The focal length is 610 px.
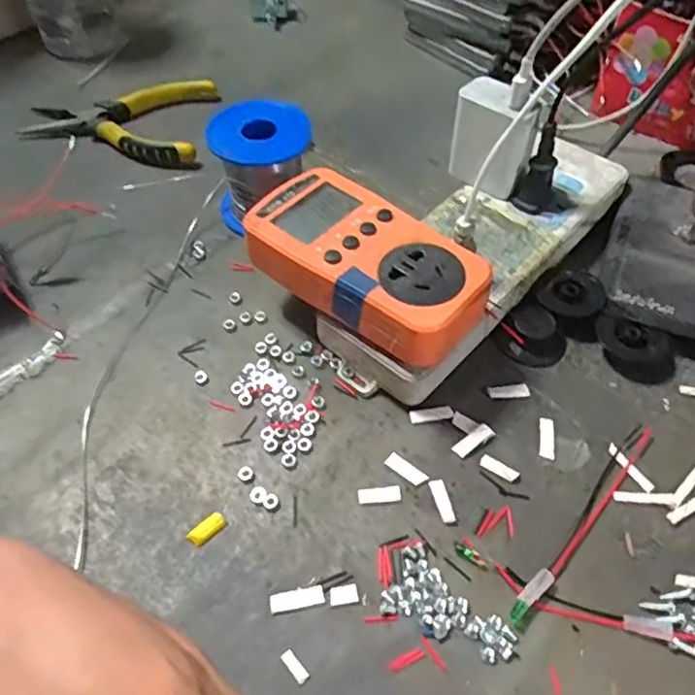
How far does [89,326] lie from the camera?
1.234 ft

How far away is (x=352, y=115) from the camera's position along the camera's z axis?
0.525 metres

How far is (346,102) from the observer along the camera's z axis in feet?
1.744

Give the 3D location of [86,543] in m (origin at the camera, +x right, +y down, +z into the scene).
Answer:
(-0.122, 0.091, 0.283)

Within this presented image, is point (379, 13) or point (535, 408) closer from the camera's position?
point (535, 408)

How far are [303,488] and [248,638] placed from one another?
72 mm

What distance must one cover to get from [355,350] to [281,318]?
0.061 meters

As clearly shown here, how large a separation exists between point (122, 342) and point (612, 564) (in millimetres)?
291

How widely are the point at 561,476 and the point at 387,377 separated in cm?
10.1

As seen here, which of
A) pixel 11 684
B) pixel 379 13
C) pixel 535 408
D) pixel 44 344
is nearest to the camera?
pixel 11 684

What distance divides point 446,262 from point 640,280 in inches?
6.04

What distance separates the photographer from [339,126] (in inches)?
20.10

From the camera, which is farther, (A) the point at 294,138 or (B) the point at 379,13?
(B) the point at 379,13

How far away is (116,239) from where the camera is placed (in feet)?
1.416

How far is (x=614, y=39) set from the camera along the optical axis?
0.480 metres

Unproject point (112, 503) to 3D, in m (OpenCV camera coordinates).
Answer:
(-0.116, 0.077, 0.299)

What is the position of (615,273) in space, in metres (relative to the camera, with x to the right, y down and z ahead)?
(0.168, -0.047, 0.381)

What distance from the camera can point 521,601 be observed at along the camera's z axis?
0.262m

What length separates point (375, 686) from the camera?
0.807 ft

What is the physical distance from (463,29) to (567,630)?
504 millimetres

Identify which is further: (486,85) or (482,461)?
(486,85)

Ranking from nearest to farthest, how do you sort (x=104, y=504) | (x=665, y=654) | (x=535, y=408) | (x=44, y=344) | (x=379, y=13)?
(x=665, y=654) → (x=104, y=504) → (x=535, y=408) → (x=44, y=344) → (x=379, y=13)

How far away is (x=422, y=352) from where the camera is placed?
29.5cm
